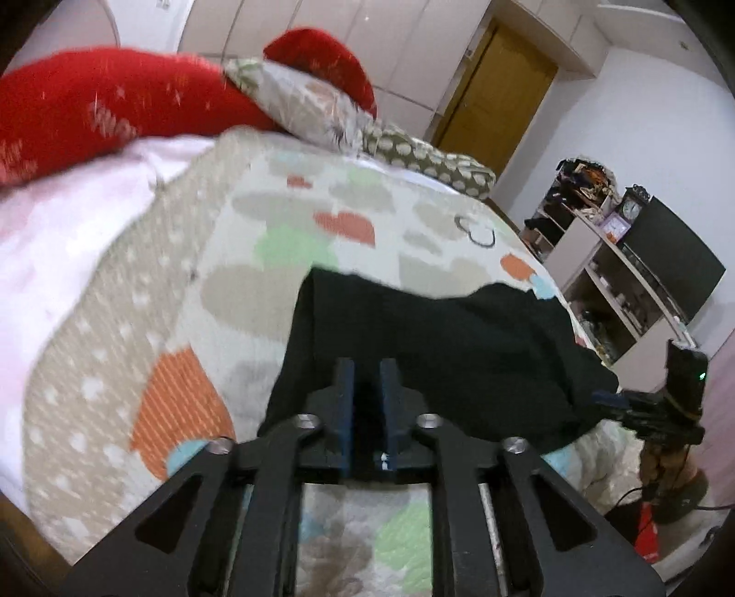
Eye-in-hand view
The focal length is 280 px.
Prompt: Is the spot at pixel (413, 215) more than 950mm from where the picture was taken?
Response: nope

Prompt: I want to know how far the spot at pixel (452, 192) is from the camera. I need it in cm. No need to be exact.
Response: 72cm

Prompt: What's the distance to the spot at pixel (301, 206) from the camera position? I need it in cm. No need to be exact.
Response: 38cm

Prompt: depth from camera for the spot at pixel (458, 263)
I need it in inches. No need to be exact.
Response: 17in

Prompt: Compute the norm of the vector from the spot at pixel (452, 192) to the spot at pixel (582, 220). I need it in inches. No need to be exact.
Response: 52in

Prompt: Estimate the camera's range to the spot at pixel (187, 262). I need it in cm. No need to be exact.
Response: 23cm

